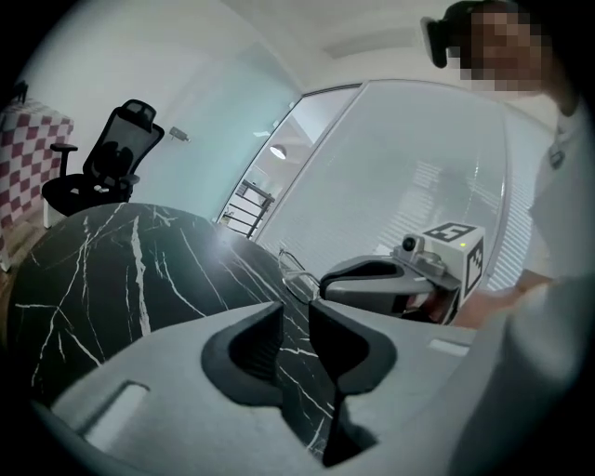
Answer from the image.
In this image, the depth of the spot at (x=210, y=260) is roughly 36 centimeters.
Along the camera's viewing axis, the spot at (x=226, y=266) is 39 centimeters out.
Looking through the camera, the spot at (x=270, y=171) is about 301 centimeters away.
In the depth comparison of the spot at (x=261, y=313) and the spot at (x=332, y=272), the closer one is the spot at (x=261, y=313).
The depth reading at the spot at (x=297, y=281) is 62 centimeters.
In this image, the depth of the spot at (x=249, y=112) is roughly 123 centimeters.
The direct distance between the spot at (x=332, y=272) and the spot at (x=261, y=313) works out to 8 centimeters.
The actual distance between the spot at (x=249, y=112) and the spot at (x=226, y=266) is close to 173 centimeters.
